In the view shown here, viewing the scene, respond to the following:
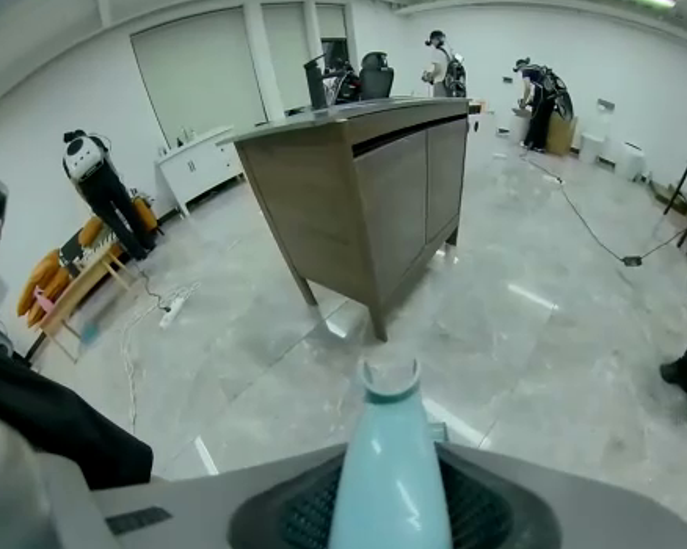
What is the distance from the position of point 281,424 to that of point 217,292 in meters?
0.990

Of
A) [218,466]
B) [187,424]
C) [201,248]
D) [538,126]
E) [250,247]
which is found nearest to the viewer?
[218,466]

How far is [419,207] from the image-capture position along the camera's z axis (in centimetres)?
79.3

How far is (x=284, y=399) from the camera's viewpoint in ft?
2.669

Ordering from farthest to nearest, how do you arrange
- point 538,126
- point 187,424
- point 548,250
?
point 538,126 > point 548,250 > point 187,424

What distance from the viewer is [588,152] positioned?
2373mm

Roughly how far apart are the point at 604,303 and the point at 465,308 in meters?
0.758

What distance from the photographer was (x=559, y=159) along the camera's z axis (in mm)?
2459

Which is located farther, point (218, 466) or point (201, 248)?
point (201, 248)

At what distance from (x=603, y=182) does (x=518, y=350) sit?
3.053 metres

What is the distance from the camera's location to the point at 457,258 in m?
1.178

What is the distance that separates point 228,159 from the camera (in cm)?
309.4

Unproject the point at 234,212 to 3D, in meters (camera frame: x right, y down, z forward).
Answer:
(-1.122, -0.651, 2.476)

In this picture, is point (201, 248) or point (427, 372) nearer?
point (427, 372)

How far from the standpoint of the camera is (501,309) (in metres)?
0.862

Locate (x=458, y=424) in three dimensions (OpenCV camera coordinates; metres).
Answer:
(0.346, 0.462, 0.580)

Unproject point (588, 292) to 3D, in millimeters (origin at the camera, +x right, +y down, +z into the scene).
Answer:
(1197, 25, 793)

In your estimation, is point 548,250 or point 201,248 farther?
point 201,248

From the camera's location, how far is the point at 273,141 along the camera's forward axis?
59.0 centimetres

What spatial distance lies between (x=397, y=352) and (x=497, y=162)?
2.724 meters

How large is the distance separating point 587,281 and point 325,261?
4.293 ft

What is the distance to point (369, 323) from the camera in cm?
98.3

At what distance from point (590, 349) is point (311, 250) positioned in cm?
115.6
